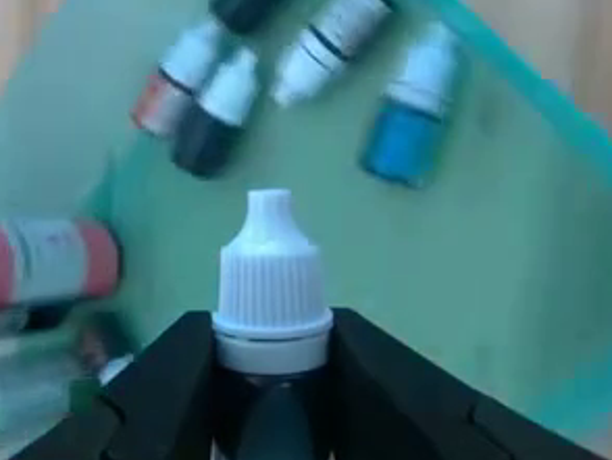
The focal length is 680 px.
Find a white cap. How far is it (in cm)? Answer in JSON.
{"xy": [275, 315], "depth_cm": 9.1}
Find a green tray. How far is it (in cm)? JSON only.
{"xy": [538, 269], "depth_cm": 19.5}
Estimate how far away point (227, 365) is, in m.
0.092
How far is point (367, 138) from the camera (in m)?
0.225
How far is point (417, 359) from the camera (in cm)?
8.4
